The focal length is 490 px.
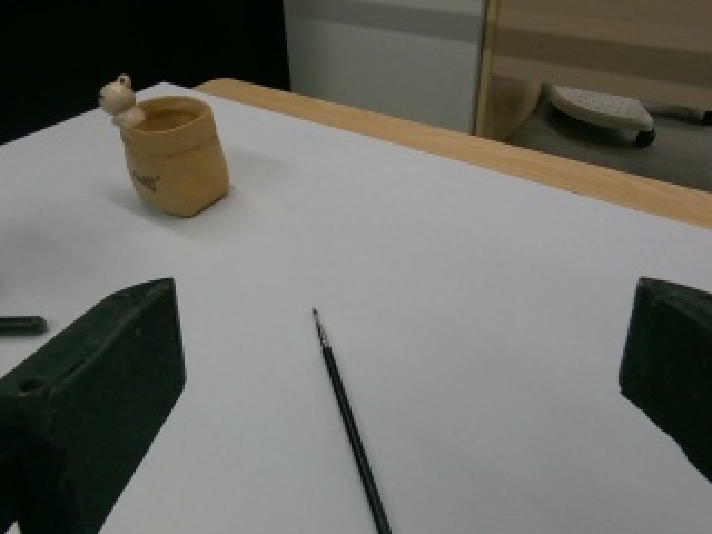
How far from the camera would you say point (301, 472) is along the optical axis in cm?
23.1

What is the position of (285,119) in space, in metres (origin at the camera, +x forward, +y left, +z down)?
(0.555, 0.080, -0.170)

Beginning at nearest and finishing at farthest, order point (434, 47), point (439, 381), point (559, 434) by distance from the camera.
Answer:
point (559, 434) < point (439, 381) < point (434, 47)

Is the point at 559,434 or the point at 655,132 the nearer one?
the point at 559,434

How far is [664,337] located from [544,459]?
17.3 cm

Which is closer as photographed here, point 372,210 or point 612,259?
point 612,259

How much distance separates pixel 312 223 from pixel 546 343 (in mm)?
199

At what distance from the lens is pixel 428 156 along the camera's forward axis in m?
0.466

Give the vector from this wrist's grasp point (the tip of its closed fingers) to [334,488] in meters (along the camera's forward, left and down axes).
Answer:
(0.113, 0.019, 0.097)

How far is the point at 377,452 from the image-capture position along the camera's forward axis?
23.7 cm

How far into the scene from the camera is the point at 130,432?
0.073m

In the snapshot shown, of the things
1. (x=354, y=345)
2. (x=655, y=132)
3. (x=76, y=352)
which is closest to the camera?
(x=76, y=352)

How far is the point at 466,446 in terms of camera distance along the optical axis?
23.8cm

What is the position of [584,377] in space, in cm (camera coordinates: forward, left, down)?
(26.5, -12.6, 6.1)

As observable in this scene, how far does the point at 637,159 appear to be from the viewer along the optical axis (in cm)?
162.8

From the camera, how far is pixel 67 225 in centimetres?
40.8

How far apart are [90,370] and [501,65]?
61.84 inches

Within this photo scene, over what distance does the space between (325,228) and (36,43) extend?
100.5cm

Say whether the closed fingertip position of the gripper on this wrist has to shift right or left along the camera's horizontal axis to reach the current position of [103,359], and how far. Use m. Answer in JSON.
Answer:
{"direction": "left", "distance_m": 0.044}

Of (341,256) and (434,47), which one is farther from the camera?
(434,47)

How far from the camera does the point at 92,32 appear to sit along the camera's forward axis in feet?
3.595

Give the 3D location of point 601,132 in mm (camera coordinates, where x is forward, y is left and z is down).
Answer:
(1790, -917, -502)

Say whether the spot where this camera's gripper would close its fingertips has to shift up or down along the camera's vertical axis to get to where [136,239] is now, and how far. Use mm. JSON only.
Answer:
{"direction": "up", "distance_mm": 29}

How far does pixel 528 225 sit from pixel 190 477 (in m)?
0.289

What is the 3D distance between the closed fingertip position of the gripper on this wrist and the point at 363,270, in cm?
23.1

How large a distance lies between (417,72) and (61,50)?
95.8 centimetres

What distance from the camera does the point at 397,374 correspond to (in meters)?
0.273
